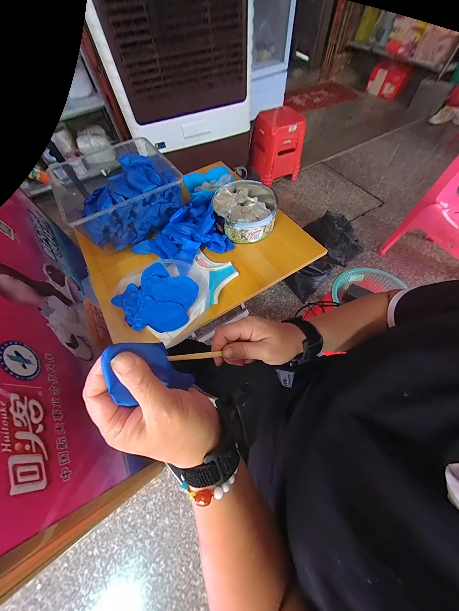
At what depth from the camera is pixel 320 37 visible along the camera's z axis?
4.557 feet

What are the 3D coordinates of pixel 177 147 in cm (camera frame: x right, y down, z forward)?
(-28.4, -85.7, 108.7)

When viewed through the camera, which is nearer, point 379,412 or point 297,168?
point 379,412

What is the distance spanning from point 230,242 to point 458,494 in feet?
1.803

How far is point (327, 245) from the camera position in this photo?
873 mm

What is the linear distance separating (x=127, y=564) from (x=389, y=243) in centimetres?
162.3

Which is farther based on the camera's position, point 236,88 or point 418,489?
point 236,88

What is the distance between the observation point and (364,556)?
5.26 inches

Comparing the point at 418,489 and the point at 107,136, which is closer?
the point at 418,489

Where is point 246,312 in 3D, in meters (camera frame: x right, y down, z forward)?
(0.081, 0.034, 0.932)

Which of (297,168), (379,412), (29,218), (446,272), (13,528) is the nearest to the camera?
(379,412)

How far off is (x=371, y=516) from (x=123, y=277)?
0.613 meters

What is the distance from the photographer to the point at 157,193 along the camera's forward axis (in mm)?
510

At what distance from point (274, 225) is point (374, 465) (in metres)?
0.564

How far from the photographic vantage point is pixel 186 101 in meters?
1.005

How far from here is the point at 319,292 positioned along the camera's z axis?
101.9 cm

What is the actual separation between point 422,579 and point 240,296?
0.442m

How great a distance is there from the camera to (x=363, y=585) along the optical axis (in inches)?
4.98

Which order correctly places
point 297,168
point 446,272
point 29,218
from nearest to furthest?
point 29,218
point 446,272
point 297,168

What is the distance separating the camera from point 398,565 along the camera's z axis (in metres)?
0.123

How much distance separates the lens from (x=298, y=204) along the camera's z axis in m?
1.322

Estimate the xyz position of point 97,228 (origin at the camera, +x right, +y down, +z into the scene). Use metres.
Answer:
(-0.341, -0.198, 0.516)

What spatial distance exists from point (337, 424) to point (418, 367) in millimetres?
96
